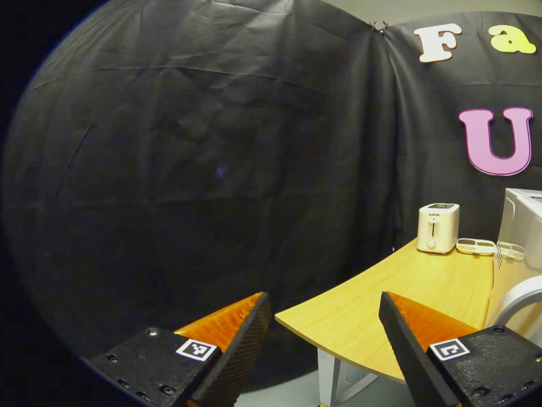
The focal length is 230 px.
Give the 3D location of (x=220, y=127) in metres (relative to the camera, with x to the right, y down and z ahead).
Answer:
(-0.121, -0.191, 0.467)

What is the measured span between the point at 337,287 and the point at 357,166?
17.61 inches

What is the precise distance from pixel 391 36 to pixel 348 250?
4.322 feet

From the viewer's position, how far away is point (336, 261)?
2.110 ft

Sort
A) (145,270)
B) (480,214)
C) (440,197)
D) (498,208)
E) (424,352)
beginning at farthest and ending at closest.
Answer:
(440,197) → (480,214) → (498,208) → (145,270) → (424,352)

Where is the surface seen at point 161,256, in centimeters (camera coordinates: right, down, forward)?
(-23.9, 12.4, 42.0)

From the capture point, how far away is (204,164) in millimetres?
456

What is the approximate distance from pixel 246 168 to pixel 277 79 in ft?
0.991

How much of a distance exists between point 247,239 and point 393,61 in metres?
1.174

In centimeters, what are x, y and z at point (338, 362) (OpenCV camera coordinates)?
(9.7, 33.3, 29.4)

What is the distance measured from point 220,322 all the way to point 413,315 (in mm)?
106

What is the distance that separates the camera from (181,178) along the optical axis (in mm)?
434

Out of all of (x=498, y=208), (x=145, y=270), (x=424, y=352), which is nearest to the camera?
(x=424, y=352)

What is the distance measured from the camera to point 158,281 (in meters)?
0.416

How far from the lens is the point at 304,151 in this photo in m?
0.580

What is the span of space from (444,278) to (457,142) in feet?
2.032

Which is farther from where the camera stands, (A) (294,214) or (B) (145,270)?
(A) (294,214)

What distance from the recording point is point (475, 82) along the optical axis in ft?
1.477

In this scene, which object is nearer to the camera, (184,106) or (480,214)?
(184,106)

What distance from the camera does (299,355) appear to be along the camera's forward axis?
636 millimetres

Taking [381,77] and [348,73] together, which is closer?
[348,73]

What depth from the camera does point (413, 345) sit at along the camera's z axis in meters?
0.062

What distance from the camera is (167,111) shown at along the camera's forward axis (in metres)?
0.404
